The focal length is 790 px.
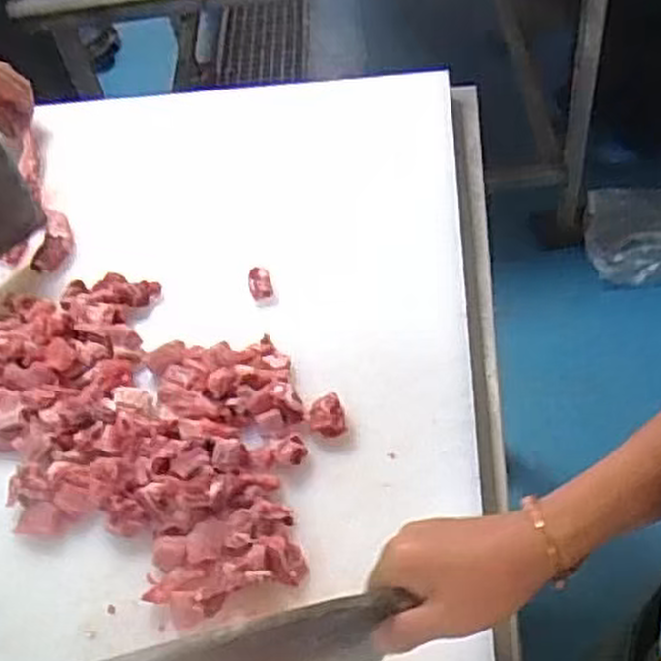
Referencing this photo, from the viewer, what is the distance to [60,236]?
922mm

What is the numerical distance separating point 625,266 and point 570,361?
10.81 inches

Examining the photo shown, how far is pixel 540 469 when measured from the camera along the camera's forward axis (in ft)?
5.22

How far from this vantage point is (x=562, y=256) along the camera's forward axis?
1836mm

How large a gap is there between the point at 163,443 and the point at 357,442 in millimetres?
178

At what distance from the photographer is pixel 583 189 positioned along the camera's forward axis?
6.201 ft

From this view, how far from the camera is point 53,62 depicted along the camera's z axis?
1539 mm

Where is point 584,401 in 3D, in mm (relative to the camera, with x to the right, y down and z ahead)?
(544, 162, 1643)

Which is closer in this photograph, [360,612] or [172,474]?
[360,612]

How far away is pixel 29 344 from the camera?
80.4 centimetres

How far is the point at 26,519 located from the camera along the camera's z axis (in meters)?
0.70

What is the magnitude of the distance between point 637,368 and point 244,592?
1.30m

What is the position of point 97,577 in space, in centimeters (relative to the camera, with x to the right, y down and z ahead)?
(-19.7, 21.5, 65.6)

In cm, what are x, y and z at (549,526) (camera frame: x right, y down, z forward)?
(13.5, 12.3, 46.5)

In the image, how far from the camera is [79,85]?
159.2 centimetres

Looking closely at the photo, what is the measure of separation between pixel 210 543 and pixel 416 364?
26.0cm

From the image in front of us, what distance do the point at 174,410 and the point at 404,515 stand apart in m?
0.24

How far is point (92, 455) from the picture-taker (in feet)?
2.42

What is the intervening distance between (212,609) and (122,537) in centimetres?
11.3
